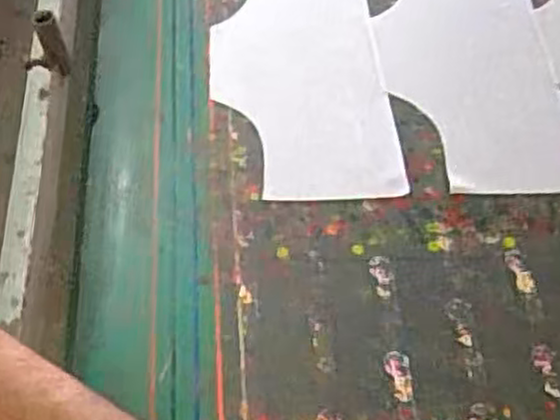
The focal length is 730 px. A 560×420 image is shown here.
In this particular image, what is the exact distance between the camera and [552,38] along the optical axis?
724 mm

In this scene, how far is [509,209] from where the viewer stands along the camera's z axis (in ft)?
1.919

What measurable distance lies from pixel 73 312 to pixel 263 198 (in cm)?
17.2

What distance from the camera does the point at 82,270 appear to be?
546 millimetres

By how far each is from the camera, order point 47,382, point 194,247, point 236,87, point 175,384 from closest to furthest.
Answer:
point 47,382
point 175,384
point 194,247
point 236,87

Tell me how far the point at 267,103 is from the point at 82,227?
0.193 m

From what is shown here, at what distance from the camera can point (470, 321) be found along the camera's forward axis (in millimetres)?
533

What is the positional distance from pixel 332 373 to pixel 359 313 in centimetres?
5.1

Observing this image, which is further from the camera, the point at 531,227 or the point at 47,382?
the point at 531,227

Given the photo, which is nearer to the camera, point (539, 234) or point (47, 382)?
point (47, 382)

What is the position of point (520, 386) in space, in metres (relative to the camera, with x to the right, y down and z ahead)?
(0.162, 0.120, 0.510)

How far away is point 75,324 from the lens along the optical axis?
20.55 inches

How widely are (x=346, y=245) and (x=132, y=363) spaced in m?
0.184

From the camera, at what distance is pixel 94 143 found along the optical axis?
2.011ft

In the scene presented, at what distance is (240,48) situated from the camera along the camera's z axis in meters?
0.673

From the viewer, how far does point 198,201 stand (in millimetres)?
576

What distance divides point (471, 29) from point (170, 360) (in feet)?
1.355

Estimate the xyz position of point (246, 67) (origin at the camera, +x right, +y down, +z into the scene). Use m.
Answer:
(-0.031, -0.128, 0.660)

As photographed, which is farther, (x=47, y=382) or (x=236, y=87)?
(x=236, y=87)

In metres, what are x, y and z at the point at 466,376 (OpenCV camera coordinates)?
(0.127, 0.114, 0.513)

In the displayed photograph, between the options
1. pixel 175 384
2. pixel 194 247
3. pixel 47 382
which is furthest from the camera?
pixel 194 247

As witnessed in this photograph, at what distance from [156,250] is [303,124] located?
173 mm

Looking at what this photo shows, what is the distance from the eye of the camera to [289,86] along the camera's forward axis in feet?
2.123
